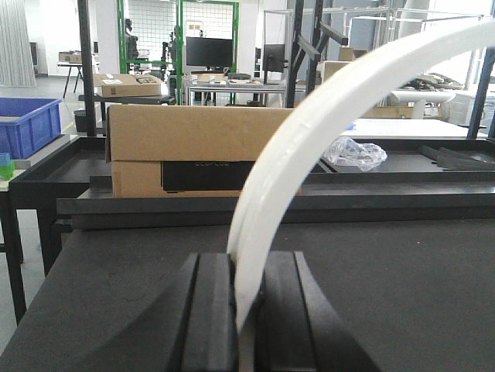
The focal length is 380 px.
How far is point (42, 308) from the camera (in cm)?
64.8
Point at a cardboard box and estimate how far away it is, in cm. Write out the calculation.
Location: (172, 151)
Edge pixels: (200, 107), (200, 195)
Size in pixels = 195 − 107 = 88 px
Actual size ≈ 21.3 cm
Distance = focal length × actual size ÷ size in pixels = 380 × 21.3 ÷ 88 = 92.0 cm
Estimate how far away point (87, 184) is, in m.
1.26
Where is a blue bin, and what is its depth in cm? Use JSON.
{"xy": [35, 127], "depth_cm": 144.5}
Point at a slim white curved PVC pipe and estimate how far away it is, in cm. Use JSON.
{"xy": [323, 115], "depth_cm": 8.7}
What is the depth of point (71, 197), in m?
1.25
